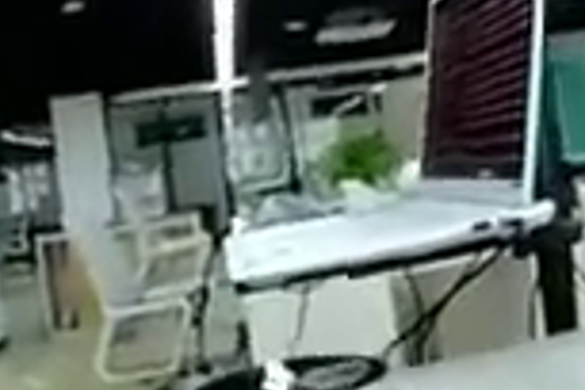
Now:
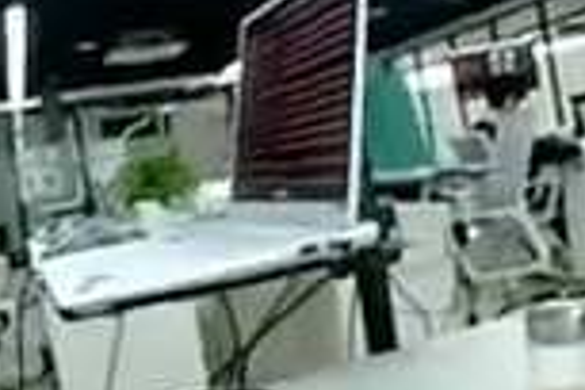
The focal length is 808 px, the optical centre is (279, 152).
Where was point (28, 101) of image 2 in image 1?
[236, 80]
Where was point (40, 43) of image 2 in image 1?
[247, 23]
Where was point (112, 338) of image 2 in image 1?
[297, 313]
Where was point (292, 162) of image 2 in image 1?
[476, 140]
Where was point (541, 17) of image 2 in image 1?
out of view
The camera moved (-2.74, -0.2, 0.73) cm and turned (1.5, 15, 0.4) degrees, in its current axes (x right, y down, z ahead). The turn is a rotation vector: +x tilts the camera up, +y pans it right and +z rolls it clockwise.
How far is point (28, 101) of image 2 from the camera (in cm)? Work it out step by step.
Match in image 1: (236, 80)
Lens distortion: too large to triangulate
Depth ≈ 525.2 cm
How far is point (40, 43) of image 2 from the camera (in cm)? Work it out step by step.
Match in image 1: (247, 23)
Lens distortion: too large to triangulate
Depth ≈ 529.4 cm
